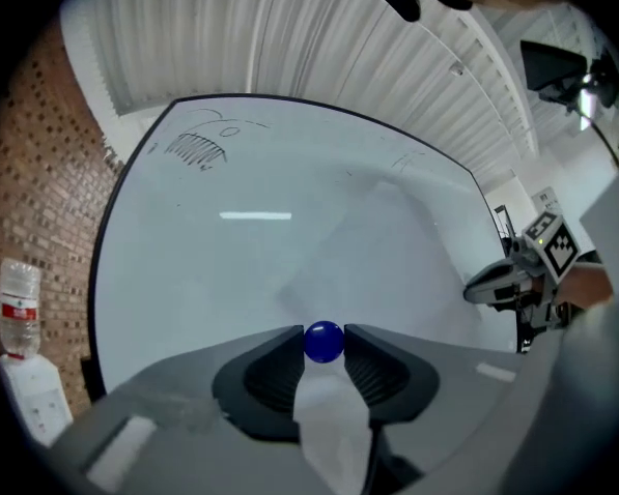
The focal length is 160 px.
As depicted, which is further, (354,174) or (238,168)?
(354,174)

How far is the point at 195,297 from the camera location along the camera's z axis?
0.150 metres

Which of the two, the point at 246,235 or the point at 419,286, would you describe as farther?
the point at 419,286

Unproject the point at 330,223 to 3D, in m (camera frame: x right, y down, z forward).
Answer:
(0.029, -0.034, 0.216)

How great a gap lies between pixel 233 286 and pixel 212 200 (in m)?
0.118

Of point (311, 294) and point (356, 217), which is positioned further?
point (356, 217)

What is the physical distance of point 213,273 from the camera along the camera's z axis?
162 millimetres

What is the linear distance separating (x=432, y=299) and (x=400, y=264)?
0.310ft

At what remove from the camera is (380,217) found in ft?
0.795

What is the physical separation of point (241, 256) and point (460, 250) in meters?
0.458

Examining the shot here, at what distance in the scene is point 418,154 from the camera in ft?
1.200

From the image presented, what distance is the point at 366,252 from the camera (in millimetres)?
215

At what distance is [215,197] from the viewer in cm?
18.9

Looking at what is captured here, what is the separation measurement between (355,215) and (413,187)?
0.197 metres

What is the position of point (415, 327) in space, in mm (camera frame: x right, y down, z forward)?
(161, 125, 197)

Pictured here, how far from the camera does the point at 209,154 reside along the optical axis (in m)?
0.206

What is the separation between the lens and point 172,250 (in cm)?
15.7

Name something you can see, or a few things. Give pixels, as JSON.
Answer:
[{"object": "magnet", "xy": [324, 343]}]
